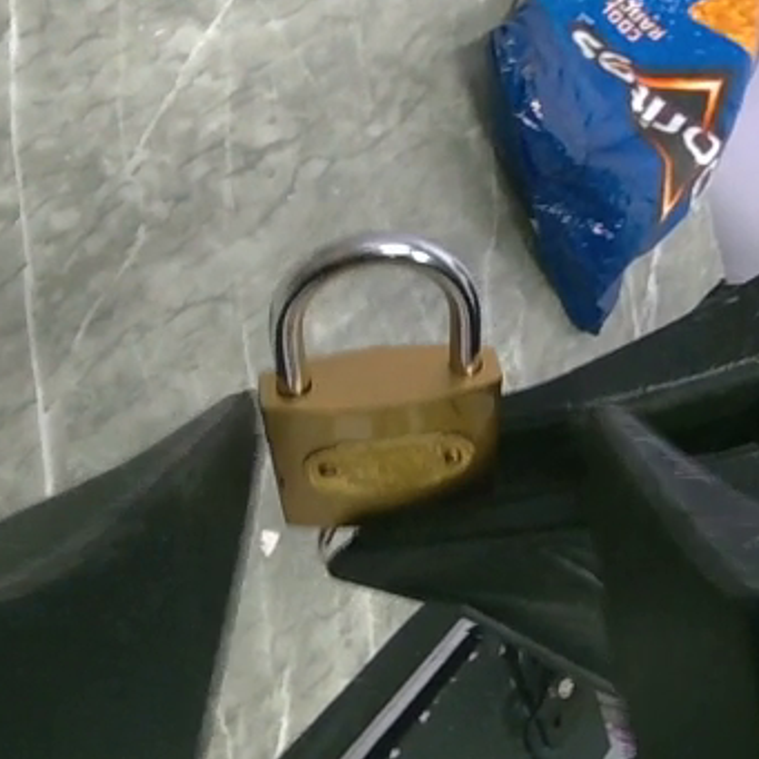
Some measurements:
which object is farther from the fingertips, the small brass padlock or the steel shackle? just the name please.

the steel shackle

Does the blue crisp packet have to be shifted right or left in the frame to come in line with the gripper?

left

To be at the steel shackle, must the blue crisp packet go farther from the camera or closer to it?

closer

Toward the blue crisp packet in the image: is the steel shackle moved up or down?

up

